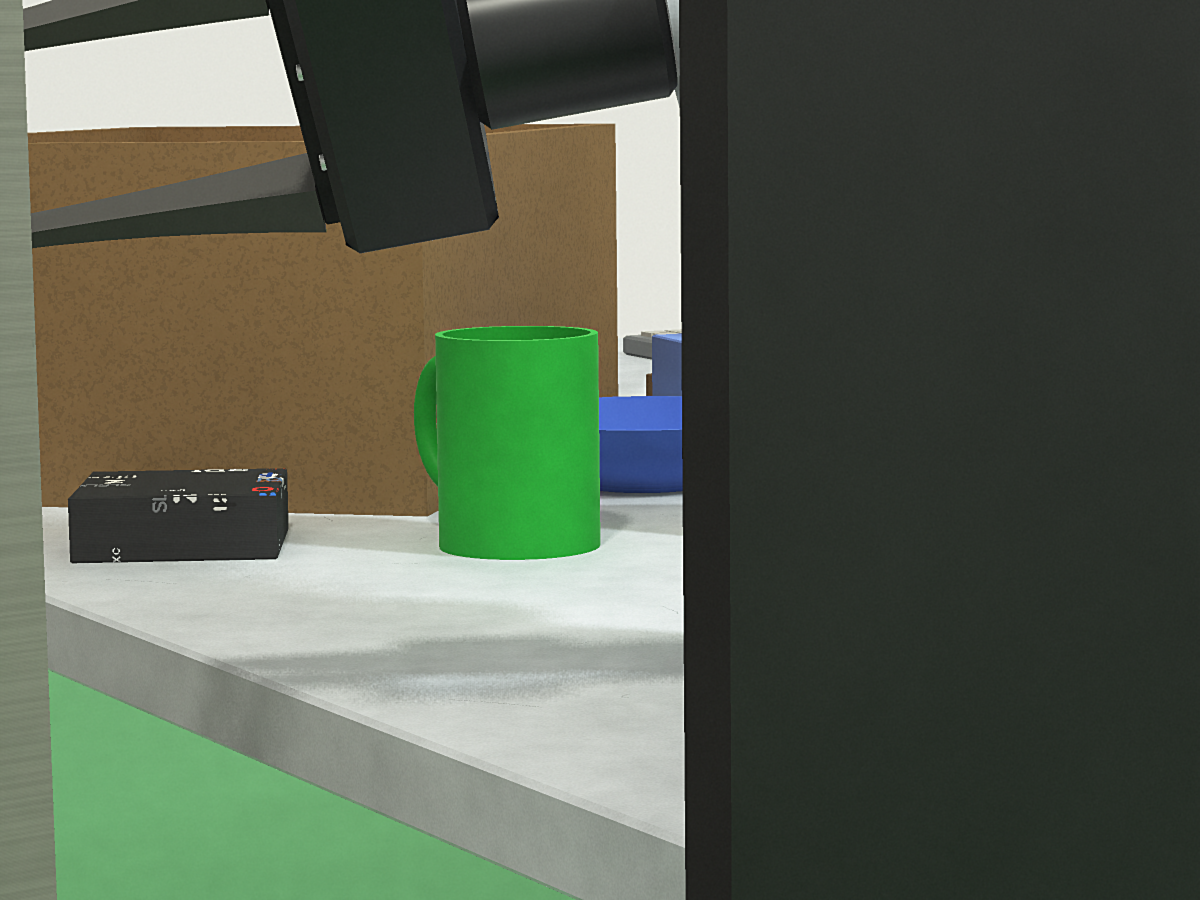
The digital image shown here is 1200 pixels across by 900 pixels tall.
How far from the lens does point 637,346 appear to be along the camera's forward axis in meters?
1.971

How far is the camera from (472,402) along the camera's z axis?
1151 millimetres

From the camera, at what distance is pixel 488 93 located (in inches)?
32.48

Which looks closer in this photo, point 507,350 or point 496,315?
point 507,350

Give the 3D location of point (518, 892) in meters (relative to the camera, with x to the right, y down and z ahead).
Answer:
(-0.084, 0.454, 2.866)

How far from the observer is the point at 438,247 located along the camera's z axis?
1280 mm

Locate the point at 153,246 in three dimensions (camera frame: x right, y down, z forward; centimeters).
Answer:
(-20.5, -9.4, 128.4)

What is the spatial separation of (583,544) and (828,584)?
46.9 centimetres

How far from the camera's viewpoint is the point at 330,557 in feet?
3.826

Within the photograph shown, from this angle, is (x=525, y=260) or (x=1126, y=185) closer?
(x=1126, y=185)

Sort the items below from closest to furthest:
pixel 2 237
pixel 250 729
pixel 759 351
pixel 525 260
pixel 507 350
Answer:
pixel 2 237
pixel 759 351
pixel 250 729
pixel 507 350
pixel 525 260

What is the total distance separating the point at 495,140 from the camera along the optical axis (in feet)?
4.508

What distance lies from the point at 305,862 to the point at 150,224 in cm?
218.7

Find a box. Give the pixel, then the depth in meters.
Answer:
(179, 515), 1.158 meters

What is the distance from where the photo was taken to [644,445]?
4.257 feet

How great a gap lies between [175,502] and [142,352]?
0.508 feet

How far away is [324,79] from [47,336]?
20.52 inches

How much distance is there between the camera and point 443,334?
1.181m
